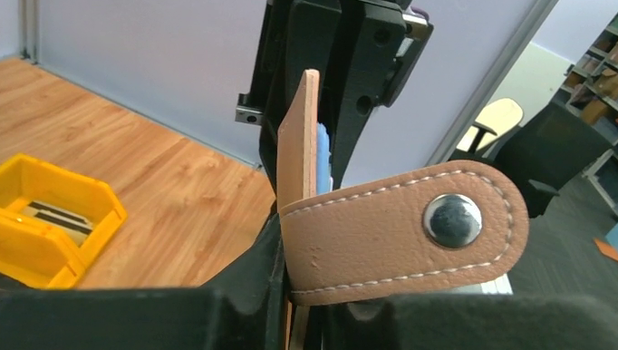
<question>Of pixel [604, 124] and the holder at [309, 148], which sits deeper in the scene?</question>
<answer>pixel [604, 124]</answer>
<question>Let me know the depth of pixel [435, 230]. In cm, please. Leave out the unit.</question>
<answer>6.9</answer>
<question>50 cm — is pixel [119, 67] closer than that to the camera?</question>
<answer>Nope</answer>
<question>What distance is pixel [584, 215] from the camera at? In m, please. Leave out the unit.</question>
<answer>3.644</answer>
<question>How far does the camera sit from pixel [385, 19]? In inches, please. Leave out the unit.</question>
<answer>6.8</answer>
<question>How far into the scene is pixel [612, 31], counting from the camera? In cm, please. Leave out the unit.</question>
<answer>508.9</answer>
